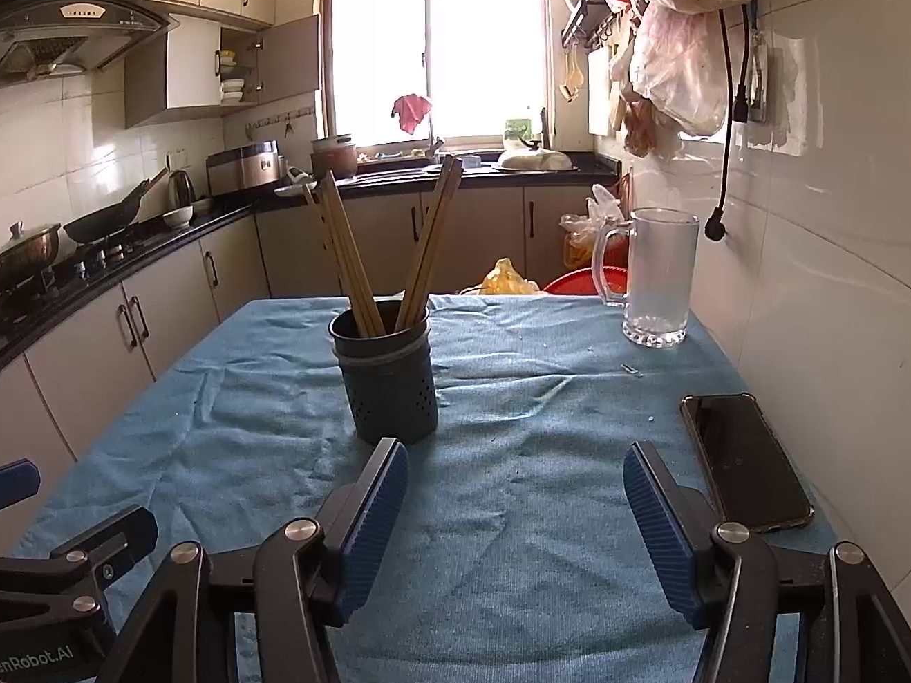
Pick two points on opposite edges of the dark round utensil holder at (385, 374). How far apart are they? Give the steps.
Actual span ≈ 7.1 cm
Edge pixels: (343, 380), (431, 371)
Span in the image = √((431 − 343)² + (380 − 371)²) = 88 px
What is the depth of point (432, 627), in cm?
19.9
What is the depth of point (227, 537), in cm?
23.5
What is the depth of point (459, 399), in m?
0.40
